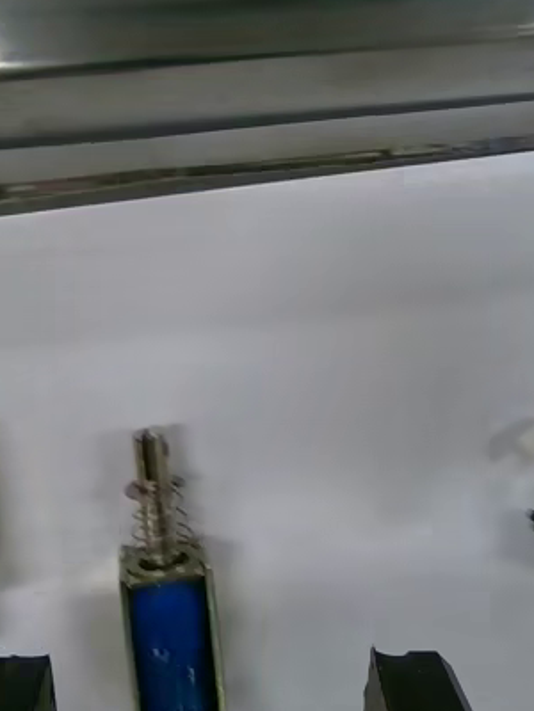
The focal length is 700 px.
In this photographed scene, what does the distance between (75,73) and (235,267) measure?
0.045m

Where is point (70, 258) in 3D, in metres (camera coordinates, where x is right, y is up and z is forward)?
(-0.033, 0.016, 0.114)

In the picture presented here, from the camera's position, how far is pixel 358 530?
0.430 ft

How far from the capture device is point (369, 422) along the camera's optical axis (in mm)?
128

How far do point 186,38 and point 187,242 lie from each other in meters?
0.039

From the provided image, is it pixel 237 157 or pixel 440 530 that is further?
pixel 440 530

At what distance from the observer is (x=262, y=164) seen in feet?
0.380

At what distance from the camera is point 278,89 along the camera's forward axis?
3.73 inches

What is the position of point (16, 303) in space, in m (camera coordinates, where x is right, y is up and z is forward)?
(-0.041, 0.009, 0.113)

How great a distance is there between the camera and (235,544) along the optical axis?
5.01 inches

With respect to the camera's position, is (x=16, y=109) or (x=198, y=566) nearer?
(x=16, y=109)

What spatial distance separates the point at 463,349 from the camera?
129 millimetres

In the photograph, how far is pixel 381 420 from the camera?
0.422 feet

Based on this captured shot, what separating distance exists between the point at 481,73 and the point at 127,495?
87 millimetres

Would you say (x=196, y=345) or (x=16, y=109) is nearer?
(x=16, y=109)

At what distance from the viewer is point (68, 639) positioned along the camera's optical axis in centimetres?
12.4

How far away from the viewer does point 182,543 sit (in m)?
0.122

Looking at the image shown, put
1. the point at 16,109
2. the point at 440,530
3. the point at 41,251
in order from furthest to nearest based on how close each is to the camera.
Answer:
the point at 440,530 → the point at 41,251 → the point at 16,109

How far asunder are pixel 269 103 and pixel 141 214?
30 mm

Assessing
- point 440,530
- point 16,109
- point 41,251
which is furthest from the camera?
point 440,530

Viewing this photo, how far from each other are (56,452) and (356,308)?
58 mm

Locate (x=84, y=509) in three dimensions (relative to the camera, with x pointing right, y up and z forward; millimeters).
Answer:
(-32, -27, 121)
